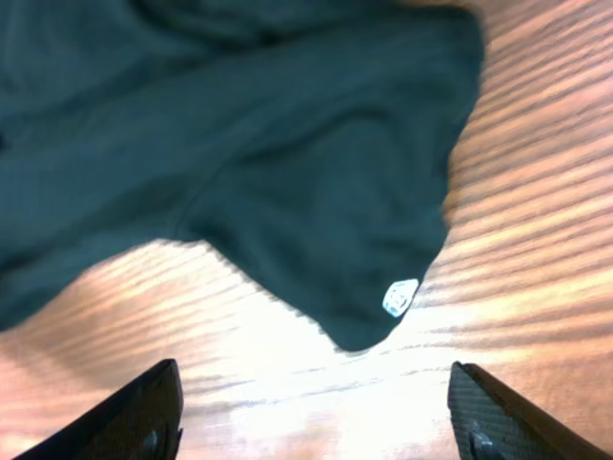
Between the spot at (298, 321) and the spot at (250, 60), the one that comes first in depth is the spot at (250, 60).
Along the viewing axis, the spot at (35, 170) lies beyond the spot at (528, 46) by 0.125 m.
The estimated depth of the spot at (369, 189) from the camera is 0.194 m.
